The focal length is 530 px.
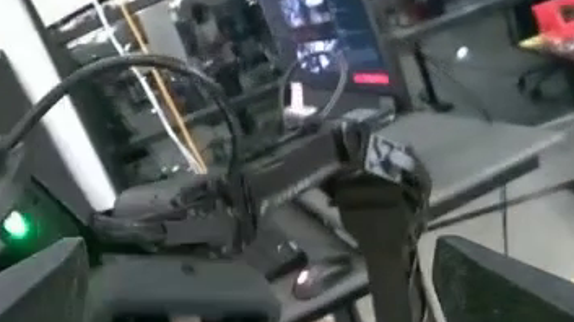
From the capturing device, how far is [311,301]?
95.9 centimetres

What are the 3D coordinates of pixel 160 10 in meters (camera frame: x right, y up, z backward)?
(-0.862, 1.018, -3.488)

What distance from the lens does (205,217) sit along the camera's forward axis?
29.4cm

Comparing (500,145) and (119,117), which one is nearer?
(500,145)

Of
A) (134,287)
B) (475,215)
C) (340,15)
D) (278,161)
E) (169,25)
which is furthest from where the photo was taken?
(169,25)

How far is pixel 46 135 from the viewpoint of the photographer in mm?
3347

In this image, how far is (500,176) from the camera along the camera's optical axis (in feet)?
3.448

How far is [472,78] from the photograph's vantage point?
3.887 meters

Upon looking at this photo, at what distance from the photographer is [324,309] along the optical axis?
3.145 feet

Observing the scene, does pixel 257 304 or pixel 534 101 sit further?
pixel 534 101

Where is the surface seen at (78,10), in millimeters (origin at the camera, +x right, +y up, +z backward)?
(-1371, 994, -3322)

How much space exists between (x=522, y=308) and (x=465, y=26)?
397.2 cm

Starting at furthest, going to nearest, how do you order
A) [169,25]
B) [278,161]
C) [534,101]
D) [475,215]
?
[534,101] → [169,25] → [475,215] → [278,161]

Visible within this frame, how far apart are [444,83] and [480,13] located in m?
0.509

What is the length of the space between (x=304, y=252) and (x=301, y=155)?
719 mm

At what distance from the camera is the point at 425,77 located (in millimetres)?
3885

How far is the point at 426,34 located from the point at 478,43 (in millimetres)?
347

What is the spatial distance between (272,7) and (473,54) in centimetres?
283.5

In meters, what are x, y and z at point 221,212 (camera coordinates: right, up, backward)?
(-0.039, -0.030, -0.306)

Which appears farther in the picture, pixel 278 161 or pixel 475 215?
pixel 475 215

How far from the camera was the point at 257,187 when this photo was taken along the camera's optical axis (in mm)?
355

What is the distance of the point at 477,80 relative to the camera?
12.753ft

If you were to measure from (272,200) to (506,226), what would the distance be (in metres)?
2.620
